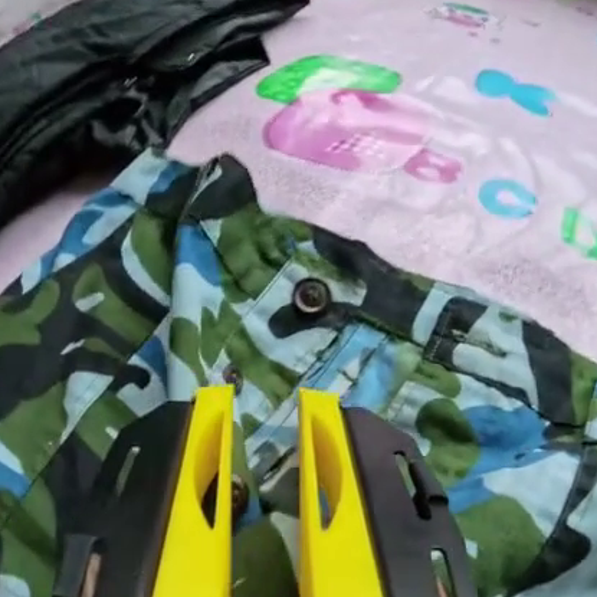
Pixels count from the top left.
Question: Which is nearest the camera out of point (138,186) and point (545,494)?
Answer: point (545,494)

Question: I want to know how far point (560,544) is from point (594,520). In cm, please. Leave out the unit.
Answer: 1.9

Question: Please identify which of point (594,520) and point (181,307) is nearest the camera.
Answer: point (594,520)

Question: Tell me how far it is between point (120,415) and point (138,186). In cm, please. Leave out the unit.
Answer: 20.1

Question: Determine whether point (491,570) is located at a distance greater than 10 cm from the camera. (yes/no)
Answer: Yes.

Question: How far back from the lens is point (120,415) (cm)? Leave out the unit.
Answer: 21.5

